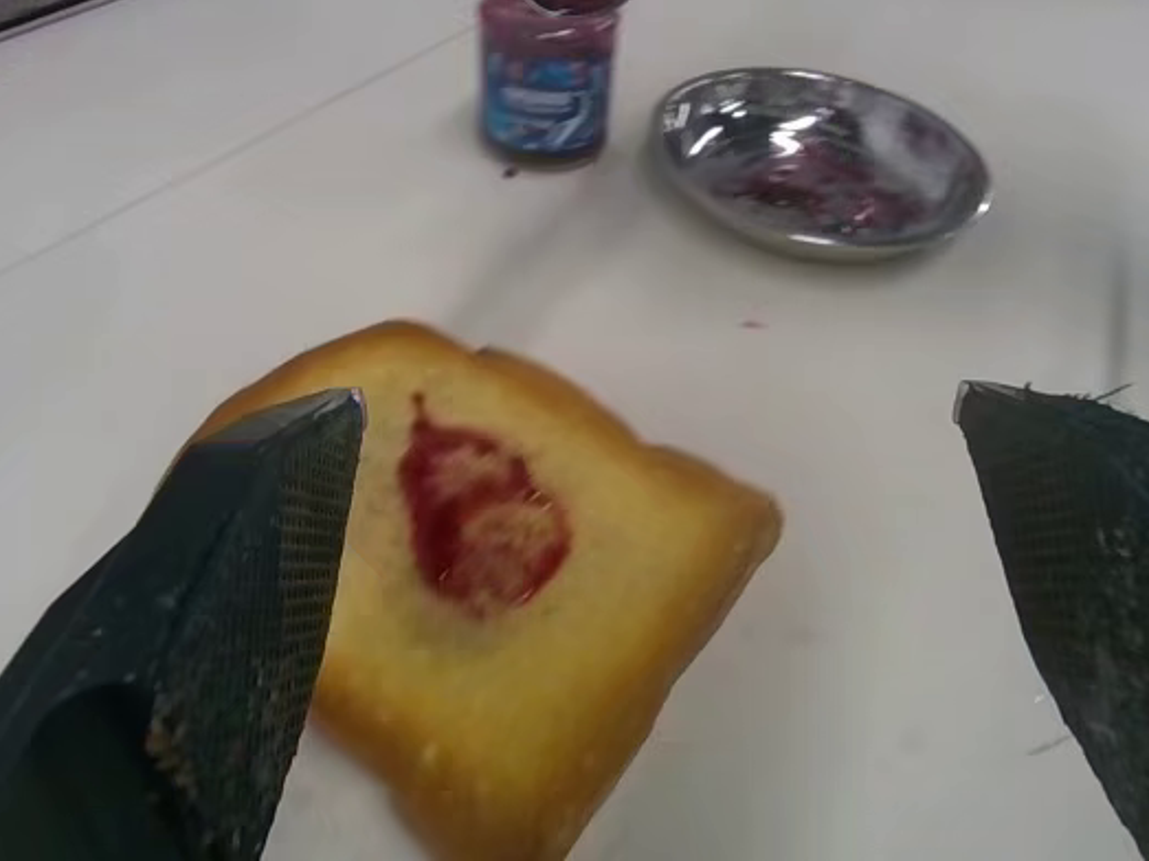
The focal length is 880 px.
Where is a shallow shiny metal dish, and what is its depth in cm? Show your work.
Location: (824, 159)
Opposite edges: (655, 165), (985, 165)
Apparent size = 985 - 655 = 330 px
Physical size ≈ 13.5 cm
Depth = focal length · physical size / apparent size = 880 · 13.5 / 330 = 36.0 cm
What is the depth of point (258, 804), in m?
0.071
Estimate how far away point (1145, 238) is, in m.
0.373
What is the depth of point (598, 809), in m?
0.189
